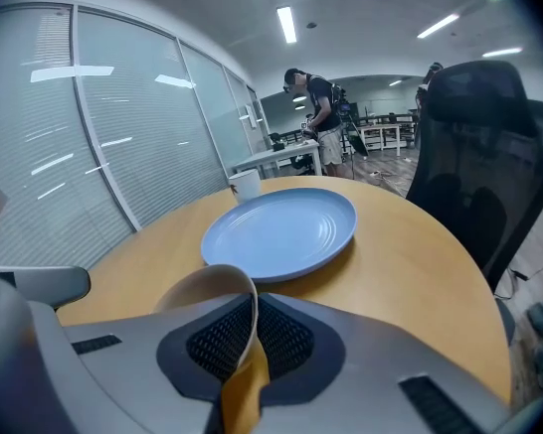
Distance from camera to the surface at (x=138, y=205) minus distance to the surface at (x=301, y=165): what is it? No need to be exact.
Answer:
-7 feet
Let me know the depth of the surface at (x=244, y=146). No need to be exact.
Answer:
7 feet
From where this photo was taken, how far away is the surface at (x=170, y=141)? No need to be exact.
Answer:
3 feet
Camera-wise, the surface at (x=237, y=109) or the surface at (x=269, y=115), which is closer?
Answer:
the surface at (x=237, y=109)
